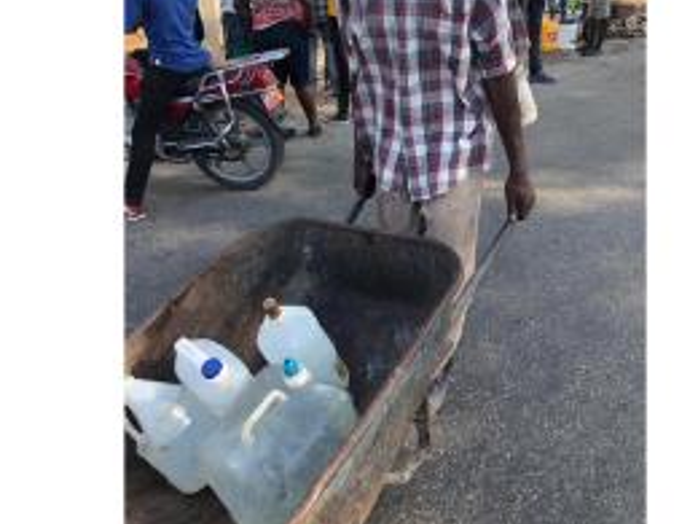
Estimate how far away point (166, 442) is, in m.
2.135
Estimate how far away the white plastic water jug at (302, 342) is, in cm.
237.1
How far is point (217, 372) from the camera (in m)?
2.154
